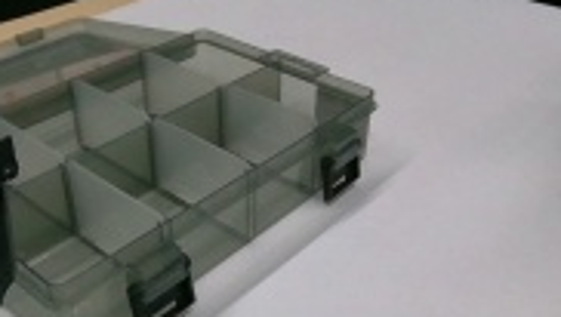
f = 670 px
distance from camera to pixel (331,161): 13 inches
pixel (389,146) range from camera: 15 inches
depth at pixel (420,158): 15 inches
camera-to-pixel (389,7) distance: 23 inches
